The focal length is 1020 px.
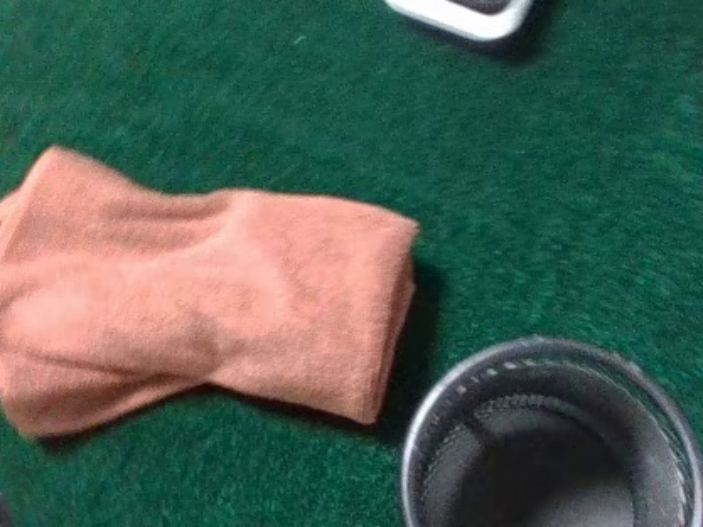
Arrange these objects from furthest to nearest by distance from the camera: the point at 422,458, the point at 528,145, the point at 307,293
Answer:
the point at 528,145 > the point at 307,293 > the point at 422,458

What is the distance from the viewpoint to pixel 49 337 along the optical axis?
1.264 ft

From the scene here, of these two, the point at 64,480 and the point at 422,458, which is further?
the point at 64,480

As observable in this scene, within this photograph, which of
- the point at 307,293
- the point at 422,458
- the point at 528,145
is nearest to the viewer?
the point at 422,458

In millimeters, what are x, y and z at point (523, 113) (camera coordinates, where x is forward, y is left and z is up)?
(440, -74, 64)

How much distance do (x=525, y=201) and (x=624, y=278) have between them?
52 mm

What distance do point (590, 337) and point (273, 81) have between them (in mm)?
175

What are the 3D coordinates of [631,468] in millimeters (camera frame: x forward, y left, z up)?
(364, -100, -74)

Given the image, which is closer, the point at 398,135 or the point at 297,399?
the point at 297,399

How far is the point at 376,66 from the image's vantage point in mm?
452

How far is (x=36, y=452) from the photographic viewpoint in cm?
40.8

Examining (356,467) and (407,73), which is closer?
(356,467)

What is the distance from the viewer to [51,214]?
401 mm

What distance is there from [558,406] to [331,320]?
9.0 centimetres

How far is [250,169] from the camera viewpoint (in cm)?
44.0

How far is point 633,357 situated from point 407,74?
0.155 metres

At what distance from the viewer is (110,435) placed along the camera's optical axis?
0.409 meters

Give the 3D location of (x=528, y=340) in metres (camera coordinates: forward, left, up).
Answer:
(0.306, -0.053, -0.023)

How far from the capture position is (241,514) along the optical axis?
39.5cm

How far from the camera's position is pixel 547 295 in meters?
0.414

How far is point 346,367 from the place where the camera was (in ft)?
1.223

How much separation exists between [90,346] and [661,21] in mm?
277

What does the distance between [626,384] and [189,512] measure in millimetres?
179
